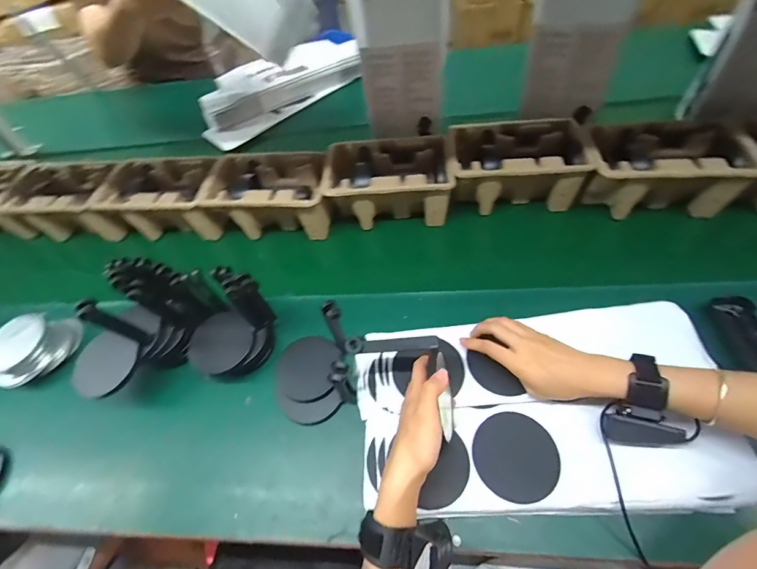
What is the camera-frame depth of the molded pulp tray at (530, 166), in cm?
68.5
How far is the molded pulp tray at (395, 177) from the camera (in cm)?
69.9
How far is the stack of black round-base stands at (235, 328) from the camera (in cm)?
53.4
